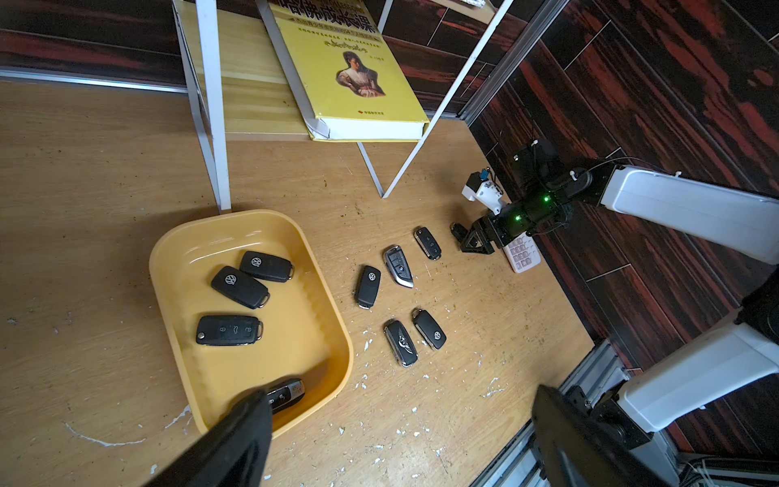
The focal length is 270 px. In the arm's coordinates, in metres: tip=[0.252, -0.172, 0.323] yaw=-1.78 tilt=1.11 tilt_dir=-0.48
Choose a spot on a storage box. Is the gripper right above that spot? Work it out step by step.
Storage box: at (295, 337)
Spot straight below the gripper: (286, 423)
Error right in the picture ~ 0.001 m
Error up in the picture ~ 0.097 m
Picture right, in the arm's axes = (cos(yaw), sin(yaw)) = (cos(-1.78), sin(-1.78)) = (-0.208, -0.978)
Picture up, in the arm's axes = (-sin(yaw), cos(yaw)) = (0.978, -0.208)
Move = error right * picture right + error up * picture up = 0.001 * (-0.208, -0.978) + 0.097 * (0.978, -0.208) = (0.095, -0.021) m
Goal = tip + move = (0.252, -0.172) + (0.095, -0.021) = (0.347, -0.193) m
Length of the move = sqrt(0.095**2 + (-0.021)**2) = 0.097 m
Lined up (within 0.02 m)? 0.097 >= 0.02, so no
